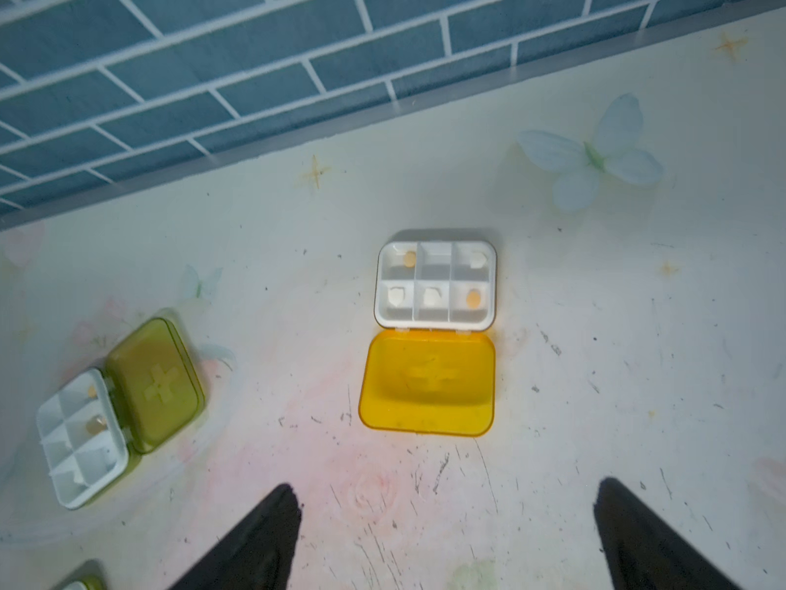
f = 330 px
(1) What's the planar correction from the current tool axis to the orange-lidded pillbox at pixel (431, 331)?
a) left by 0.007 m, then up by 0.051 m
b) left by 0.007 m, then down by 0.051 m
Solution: b)
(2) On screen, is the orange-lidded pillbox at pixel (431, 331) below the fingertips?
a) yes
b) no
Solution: b)
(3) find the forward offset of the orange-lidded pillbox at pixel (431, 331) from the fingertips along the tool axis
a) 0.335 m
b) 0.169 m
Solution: b)
